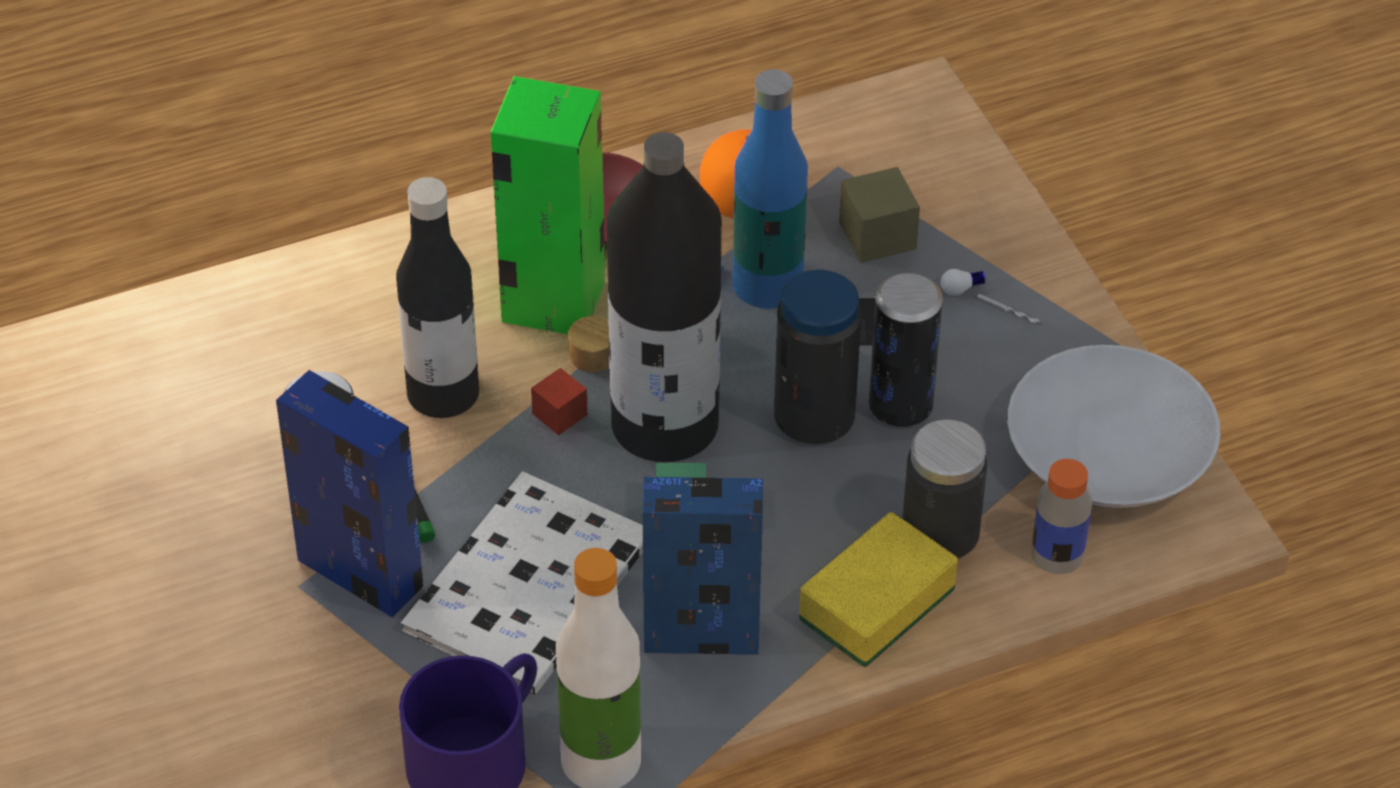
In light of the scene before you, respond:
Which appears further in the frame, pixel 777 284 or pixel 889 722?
pixel 889 722

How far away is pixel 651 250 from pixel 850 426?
282 mm

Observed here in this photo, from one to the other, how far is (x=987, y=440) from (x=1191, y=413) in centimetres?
16.6

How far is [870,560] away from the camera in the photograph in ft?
8.287

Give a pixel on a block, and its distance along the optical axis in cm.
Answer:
(559, 401), 264.3 cm

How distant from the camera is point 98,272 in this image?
365.9cm

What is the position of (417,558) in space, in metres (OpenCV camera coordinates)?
(-0.218, 0.127, 2.525)

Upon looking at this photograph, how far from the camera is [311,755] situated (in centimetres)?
245.0

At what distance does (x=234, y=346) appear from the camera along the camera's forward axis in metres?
2.726

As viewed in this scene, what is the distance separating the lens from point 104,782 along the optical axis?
2.433 m

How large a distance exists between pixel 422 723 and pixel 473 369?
1.112ft

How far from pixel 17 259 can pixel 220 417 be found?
3.539 ft

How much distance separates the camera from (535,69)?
3885 mm

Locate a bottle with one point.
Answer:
(769, 197)

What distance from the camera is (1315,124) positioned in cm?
382.9

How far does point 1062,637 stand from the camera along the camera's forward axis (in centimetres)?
254.0

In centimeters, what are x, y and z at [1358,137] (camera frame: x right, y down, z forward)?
(76.7, -29.9, 381.5)

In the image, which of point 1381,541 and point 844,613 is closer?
point 844,613

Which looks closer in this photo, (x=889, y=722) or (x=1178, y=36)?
(x=889, y=722)
